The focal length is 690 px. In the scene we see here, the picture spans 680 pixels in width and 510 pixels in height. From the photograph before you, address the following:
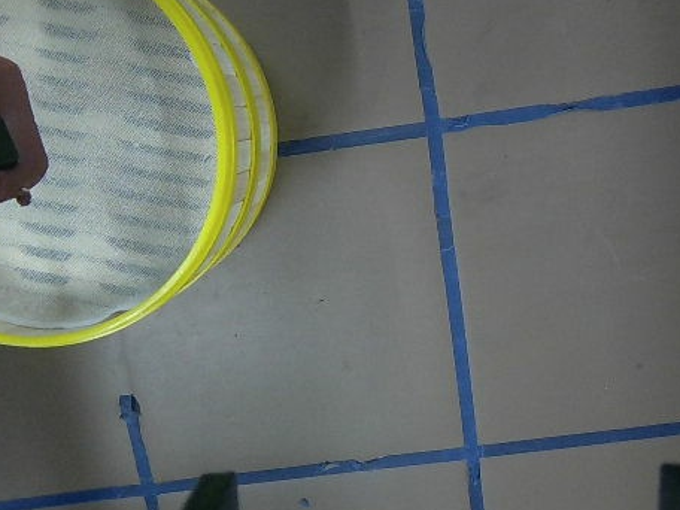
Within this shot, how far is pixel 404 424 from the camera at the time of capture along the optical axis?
509mm

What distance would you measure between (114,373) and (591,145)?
37.5 centimetres

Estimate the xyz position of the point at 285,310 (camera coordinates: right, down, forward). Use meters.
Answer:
(-0.038, 0.040, 0.499)

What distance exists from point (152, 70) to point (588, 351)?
0.339 m

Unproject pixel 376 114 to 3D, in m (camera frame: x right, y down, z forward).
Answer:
(0.024, -0.094, 0.461)

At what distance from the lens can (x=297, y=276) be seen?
1.616 feet

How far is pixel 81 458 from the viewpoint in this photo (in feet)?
1.774

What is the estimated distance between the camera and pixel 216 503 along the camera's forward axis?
0.134 metres

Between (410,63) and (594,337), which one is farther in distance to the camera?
(594,337)

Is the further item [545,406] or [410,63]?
[545,406]

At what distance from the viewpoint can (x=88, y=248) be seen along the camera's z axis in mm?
411

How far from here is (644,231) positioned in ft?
1.503

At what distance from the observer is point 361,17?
448 mm

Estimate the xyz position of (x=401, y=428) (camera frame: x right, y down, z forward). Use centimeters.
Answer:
(4.5, 12.7, 51.0)

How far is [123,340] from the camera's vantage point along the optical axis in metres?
0.516

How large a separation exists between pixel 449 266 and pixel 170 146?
20.3 cm

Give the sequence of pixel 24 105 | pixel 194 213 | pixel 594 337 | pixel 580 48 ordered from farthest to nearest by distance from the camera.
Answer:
pixel 594 337 > pixel 580 48 > pixel 194 213 > pixel 24 105

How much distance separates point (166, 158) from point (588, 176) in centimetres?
26.9

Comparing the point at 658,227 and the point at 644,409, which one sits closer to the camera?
the point at 658,227

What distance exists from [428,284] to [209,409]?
18.7 cm

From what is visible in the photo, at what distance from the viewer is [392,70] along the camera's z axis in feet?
1.488

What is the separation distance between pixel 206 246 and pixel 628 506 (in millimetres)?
369

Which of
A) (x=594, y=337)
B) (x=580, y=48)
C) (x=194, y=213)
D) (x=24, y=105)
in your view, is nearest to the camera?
(x=24, y=105)
